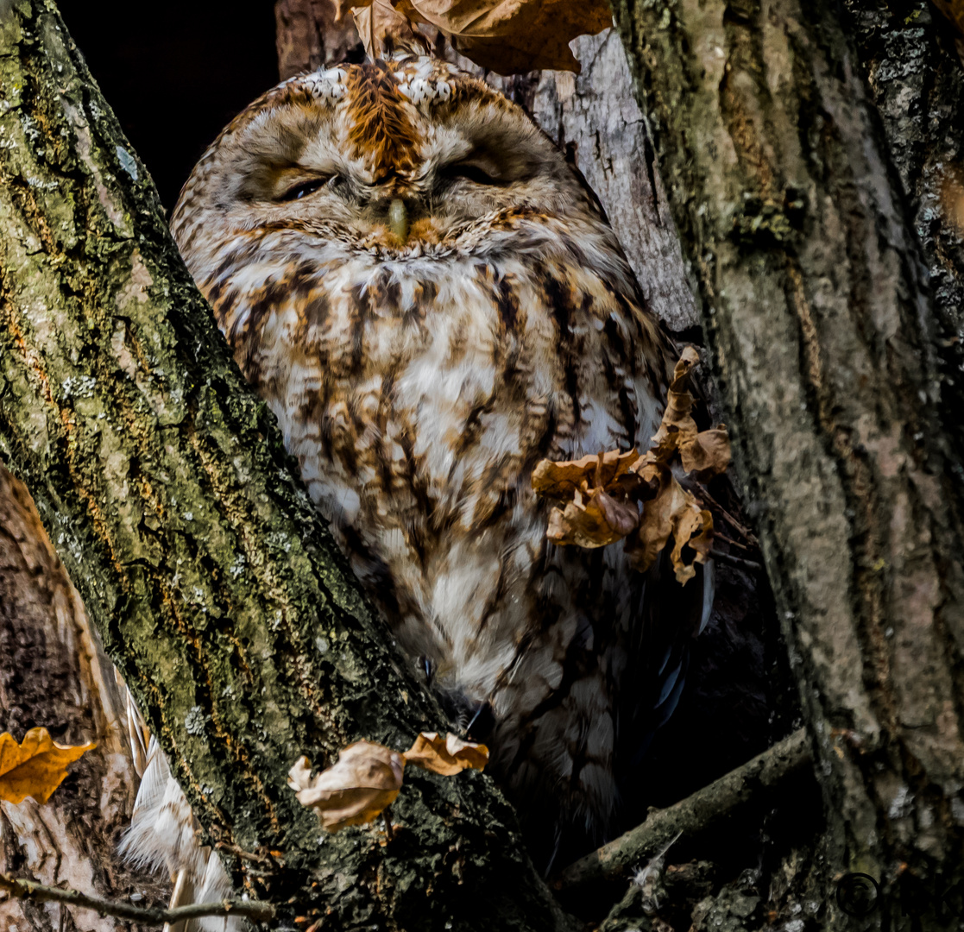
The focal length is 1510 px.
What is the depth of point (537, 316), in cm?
60.6
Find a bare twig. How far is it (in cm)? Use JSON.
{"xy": [691, 814], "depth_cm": 51.3}
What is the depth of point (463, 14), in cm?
58.4
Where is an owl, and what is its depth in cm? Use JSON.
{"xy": [455, 401], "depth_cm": 59.2}
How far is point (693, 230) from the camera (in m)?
0.442
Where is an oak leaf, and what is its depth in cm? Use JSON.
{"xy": [644, 483], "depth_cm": 54.3}
